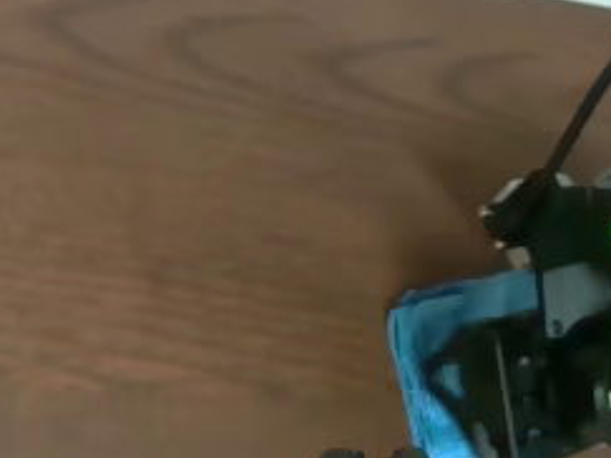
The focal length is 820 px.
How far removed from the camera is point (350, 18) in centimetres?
62.9

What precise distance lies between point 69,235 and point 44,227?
1.6 cm

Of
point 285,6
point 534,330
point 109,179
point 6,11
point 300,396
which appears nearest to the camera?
point 534,330

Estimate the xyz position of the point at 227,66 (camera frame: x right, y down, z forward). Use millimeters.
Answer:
(-55, -116, 586)

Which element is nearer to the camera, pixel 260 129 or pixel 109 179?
pixel 109 179

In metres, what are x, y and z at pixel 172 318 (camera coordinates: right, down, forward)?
(-0.079, 0.053, 0.503)

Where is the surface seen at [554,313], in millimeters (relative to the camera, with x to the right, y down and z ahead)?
(111, 37, 357)

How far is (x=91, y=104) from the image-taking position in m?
0.55

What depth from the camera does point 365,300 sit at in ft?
1.75

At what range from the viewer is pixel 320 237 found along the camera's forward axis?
0.55m

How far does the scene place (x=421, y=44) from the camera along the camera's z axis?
0.63 metres

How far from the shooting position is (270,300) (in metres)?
0.52

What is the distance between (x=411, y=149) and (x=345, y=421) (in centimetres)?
20.4

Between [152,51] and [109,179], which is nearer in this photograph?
[109,179]

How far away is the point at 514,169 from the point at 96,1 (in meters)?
0.33

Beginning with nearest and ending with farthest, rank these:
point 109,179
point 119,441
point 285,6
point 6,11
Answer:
point 119,441 → point 109,179 → point 6,11 → point 285,6

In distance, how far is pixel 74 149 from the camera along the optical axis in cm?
53.6

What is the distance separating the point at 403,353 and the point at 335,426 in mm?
65

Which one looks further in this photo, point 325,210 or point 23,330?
point 325,210

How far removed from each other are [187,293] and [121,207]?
0.07 meters

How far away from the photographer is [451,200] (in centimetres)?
58.0

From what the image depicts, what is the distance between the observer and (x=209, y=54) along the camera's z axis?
58.8 centimetres

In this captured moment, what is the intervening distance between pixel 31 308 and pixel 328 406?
0.602ft
